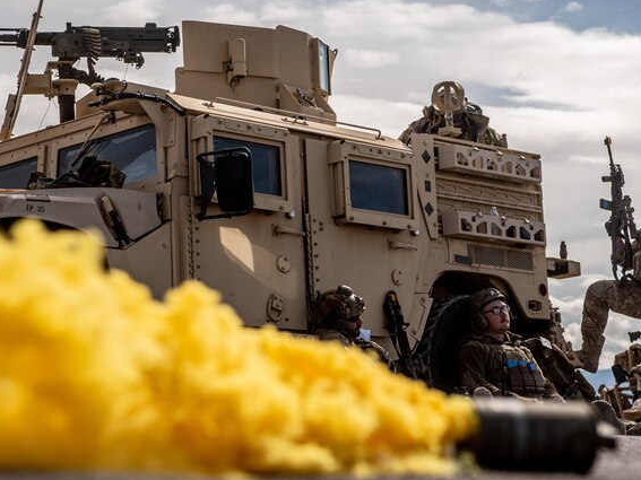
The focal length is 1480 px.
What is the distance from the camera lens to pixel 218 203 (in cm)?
858

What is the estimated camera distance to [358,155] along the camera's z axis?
33.0 ft

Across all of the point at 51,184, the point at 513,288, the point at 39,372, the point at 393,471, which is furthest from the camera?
the point at 513,288

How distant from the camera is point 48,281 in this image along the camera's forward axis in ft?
13.3

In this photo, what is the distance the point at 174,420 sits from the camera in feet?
14.5

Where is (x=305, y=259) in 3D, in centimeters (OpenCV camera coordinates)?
(-10, 12, 956)

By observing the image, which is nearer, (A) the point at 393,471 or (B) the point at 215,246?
(A) the point at 393,471

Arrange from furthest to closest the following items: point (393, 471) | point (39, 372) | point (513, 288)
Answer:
point (513, 288) > point (393, 471) > point (39, 372)

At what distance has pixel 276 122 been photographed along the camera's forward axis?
31.9 ft

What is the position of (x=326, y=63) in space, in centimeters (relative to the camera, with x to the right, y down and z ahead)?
(5, -142, 1189)

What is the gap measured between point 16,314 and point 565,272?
8557 millimetres

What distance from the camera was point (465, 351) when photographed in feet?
34.5

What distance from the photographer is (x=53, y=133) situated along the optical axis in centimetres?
999

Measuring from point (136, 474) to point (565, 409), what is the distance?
1816mm

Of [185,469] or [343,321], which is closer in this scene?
[185,469]

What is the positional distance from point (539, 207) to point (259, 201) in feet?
10.8

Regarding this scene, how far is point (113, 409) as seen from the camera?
408 centimetres

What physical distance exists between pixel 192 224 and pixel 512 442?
4070 millimetres

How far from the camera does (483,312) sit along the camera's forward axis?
1056cm

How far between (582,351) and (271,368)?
26.2ft

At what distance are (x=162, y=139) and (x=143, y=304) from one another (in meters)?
4.39

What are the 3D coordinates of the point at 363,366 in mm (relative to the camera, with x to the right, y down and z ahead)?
(150, 441, 5150)
